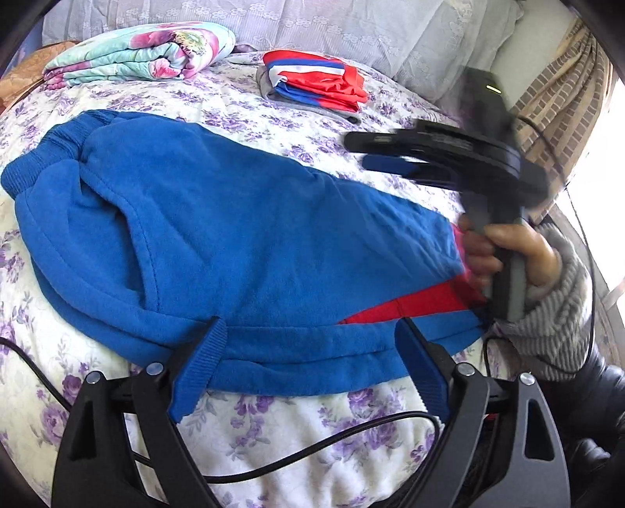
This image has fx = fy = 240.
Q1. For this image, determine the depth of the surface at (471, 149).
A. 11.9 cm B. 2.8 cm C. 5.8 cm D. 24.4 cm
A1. A

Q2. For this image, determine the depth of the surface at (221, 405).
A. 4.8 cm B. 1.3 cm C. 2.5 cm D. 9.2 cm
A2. D

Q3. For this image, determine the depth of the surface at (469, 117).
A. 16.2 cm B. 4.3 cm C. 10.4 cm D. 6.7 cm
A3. A

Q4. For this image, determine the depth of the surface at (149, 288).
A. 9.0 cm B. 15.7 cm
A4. A

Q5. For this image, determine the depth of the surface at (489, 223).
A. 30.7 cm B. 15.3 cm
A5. B

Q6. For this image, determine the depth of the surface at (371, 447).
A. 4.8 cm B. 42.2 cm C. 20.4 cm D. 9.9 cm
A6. D

